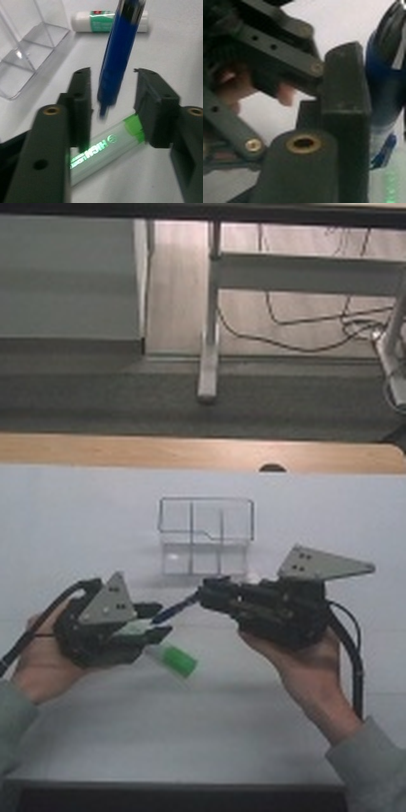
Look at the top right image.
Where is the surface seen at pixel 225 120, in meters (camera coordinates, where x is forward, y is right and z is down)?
(0.186, -0.033, 0.008)

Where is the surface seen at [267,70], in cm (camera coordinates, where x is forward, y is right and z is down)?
(21.1, -1.8, -1.6)

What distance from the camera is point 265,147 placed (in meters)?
0.184

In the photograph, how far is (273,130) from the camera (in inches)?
13.82

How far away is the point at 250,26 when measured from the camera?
21.7cm

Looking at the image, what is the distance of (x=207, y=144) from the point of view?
18.4 cm

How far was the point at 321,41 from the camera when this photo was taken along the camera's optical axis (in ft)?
1.426

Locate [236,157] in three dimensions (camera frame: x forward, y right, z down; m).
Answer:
(0.183, -0.027, 0.023)

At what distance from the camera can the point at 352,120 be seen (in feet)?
0.250

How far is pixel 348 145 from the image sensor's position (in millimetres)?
78

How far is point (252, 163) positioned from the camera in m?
0.182

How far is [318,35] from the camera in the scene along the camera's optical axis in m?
0.446
